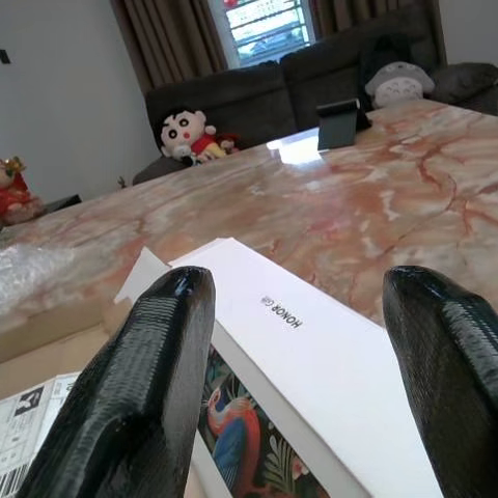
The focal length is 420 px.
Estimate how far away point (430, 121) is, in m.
0.661
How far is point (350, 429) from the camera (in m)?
0.152
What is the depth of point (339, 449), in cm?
14.7
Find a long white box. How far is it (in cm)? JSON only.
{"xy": [297, 341], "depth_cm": 20.7}
